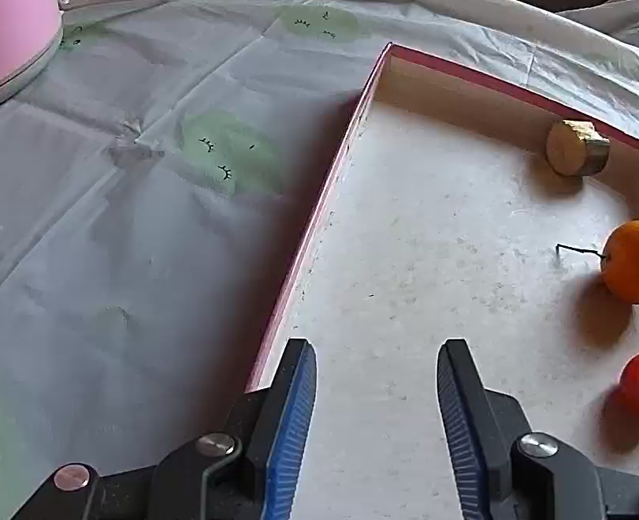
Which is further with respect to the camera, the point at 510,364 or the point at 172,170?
the point at 172,170

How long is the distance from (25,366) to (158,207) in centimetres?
9.0

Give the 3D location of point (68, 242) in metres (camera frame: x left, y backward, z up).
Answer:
(0.109, -0.190, 0.006)

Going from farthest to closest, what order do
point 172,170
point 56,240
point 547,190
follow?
point 547,190 > point 172,170 > point 56,240

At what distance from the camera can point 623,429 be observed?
6.46 inches

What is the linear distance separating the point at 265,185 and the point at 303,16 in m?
0.175

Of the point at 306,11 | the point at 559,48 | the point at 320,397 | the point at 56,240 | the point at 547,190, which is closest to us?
the point at 320,397

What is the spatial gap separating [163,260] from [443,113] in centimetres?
17.8

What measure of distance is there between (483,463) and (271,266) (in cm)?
13.3

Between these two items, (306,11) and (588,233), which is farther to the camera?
(306,11)

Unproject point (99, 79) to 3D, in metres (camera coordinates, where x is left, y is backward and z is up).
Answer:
(0.137, -0.260, 0.106)

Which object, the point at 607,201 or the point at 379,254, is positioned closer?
the point at 379,254

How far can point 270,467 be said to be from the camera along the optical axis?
7.7cm

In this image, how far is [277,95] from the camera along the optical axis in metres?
0.262

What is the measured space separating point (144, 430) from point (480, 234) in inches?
6.52

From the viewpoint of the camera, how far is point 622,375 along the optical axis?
168 millimetres

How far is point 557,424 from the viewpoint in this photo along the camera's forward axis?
16.4cm

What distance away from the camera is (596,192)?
25.2 centimetres

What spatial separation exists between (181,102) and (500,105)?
0.184 m

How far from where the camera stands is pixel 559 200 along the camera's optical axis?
242 millimetres

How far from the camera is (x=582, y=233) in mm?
229

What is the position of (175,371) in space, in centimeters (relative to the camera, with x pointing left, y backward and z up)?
(5.2, -16.4, -4.0)

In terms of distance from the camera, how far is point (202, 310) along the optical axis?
0.180 m
